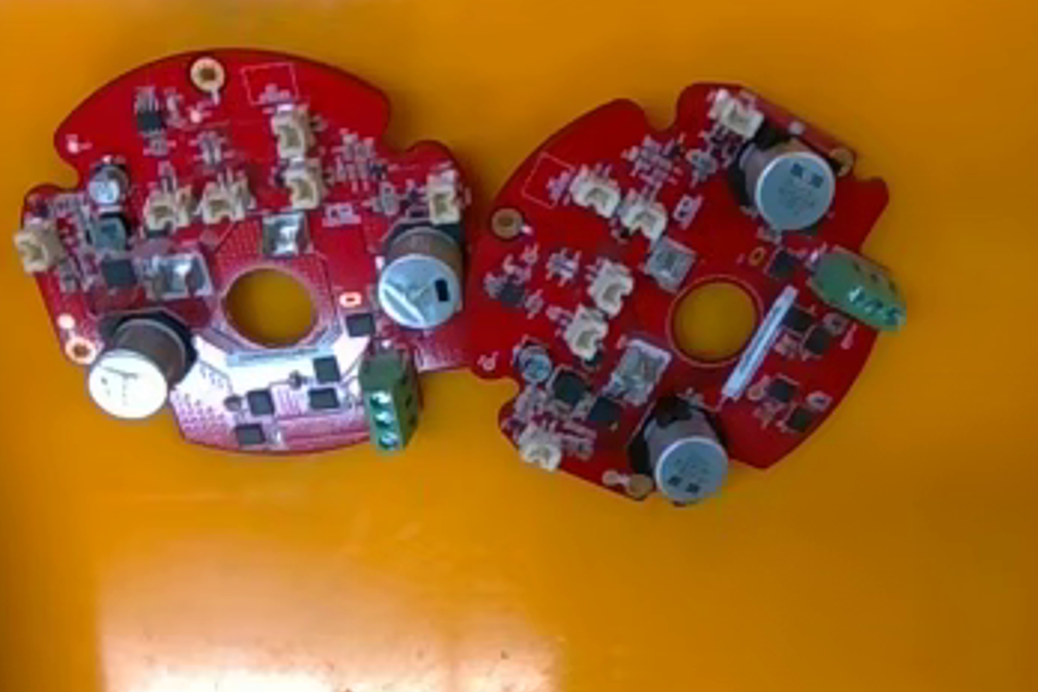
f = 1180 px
The physical width of the circuit board at [174, 186] comes out to 8.8 cm.
Relative to the camera, the circuit board at [174, 186] sits at a depth of 23.0 cm.
